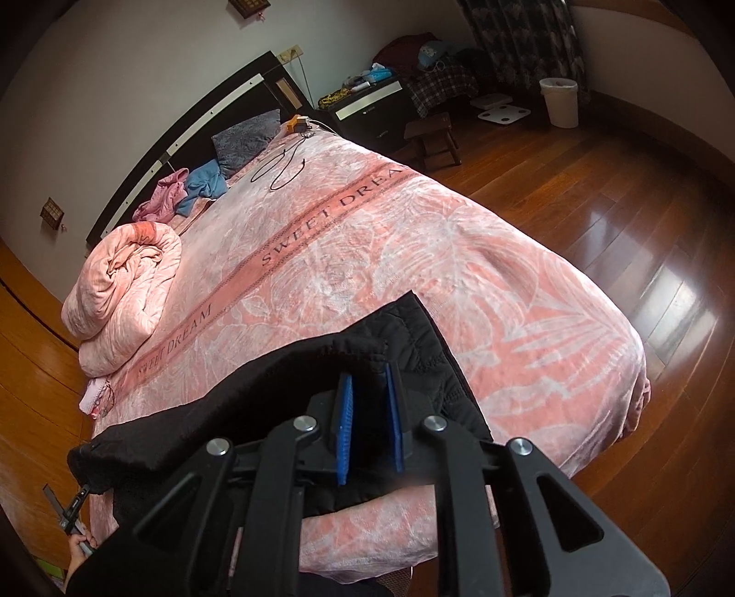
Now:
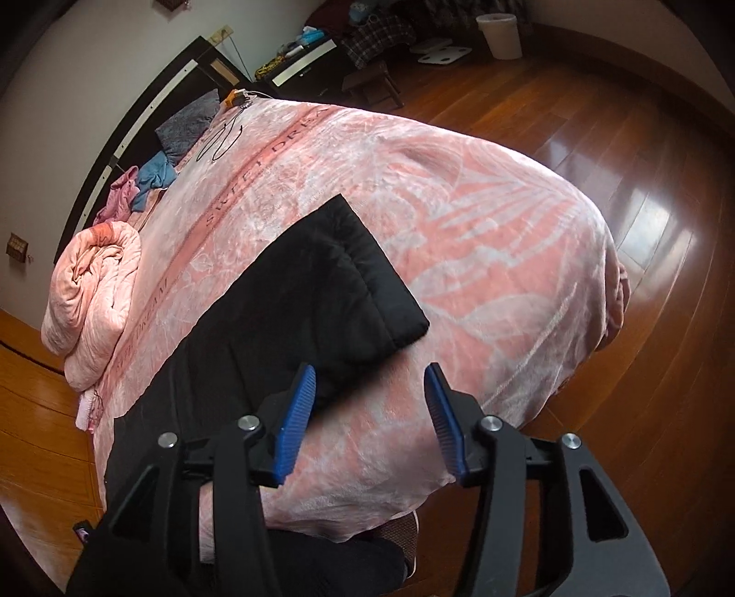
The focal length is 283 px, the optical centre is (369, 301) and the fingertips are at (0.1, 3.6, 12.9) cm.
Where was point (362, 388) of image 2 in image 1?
[425, 483]
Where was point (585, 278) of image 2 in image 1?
[617, 403]
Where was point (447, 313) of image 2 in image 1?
[508, 433]
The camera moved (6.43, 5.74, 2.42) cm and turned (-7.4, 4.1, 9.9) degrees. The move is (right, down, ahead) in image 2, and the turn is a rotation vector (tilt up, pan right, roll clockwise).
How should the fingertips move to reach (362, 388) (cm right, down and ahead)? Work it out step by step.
Match in image 1: (425, 483)
Lens distortion: too large to triangulate
Depth ≈ 21.1 cm
Right of the camera ≈ -0.5 cm
Down from the camera ≈ 6.7 cm
From the fingertips = (right, down, depth) - fingertips = (-0.5, 6.7, 21.1) - (0.1, 3.6, 12.9) = (-0.6, 3.1, 8.2) cm
Between the fingers? no
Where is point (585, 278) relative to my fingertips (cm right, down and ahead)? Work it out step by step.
Match in image 1: (617, 403)
Lens distortion: too large to triangulate
Depth ≈ 20.2 cm
Right of the camera ≈ 19.8 cm
Down from the camera ≈ -2.1 cm
From the fingertips = (right, down, depth) - fingertips = (19.8, -2.1, 20.2) - (0.1, 3.6, 12.9) = (19.7, -5.7, 7.3) cm
Between the fingers? no
